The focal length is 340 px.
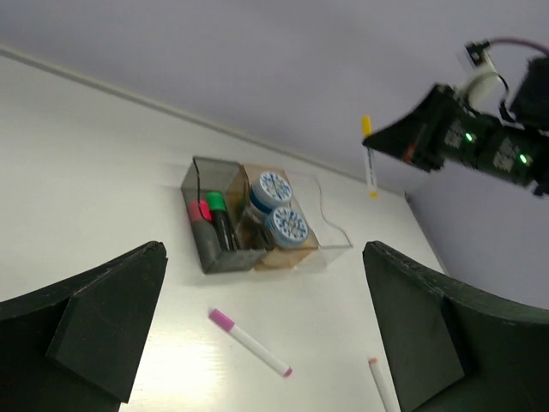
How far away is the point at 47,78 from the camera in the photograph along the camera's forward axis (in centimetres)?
50.9

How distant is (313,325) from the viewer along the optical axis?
48.5 centimetres

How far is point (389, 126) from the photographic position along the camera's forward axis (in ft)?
1.470

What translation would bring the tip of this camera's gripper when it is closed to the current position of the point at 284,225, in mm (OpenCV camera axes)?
(16, 4, 325)

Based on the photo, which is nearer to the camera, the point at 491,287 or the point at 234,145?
the point at 234,145

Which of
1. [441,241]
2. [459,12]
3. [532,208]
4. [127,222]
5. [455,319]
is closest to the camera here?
[455,319]

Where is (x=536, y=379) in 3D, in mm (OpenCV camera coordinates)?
(44, 28, 56)

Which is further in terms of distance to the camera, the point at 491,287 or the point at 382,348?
the point at 491,287

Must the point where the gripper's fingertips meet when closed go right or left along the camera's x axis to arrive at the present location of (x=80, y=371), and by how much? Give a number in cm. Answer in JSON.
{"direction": "left", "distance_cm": 4.6}

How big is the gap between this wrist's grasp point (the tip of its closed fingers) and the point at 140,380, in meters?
0.265

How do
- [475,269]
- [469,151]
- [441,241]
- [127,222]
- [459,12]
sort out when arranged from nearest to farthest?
[469,151]
[127,222]
[459,12]
[475,269]
[441,241]

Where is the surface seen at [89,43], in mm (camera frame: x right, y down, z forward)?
(-300, -268, 531)

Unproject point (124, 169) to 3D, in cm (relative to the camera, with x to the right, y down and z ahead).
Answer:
(-21.8, -6.0, 48.0)

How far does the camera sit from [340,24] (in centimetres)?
57.6

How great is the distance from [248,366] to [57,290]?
0.346 m

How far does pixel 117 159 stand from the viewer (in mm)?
485

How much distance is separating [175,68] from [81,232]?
343mm

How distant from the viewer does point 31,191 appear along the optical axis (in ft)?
1.268

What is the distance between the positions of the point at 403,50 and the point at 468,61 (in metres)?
0.272

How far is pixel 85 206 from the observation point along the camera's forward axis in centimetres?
41.1

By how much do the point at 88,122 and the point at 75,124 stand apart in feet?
0.068

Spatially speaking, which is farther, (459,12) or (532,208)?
(532,208)

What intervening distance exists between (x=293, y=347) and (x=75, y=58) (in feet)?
1.854

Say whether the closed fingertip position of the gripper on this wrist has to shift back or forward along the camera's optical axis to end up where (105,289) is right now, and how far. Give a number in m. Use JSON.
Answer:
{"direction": "back", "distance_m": 0.050}

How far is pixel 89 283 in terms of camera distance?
0.095 meters

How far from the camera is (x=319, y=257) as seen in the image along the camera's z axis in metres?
0.534

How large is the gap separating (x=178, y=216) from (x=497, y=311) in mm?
450
